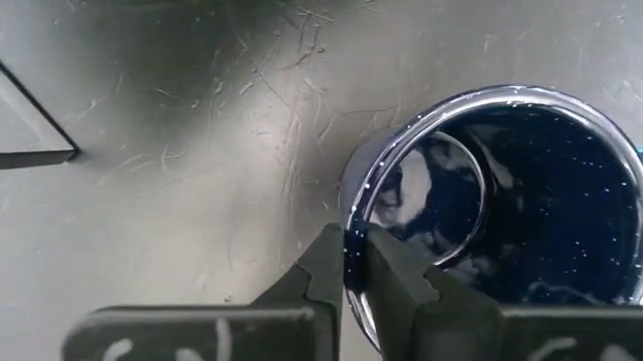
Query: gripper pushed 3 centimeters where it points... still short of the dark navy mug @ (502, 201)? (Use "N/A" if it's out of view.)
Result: Yes
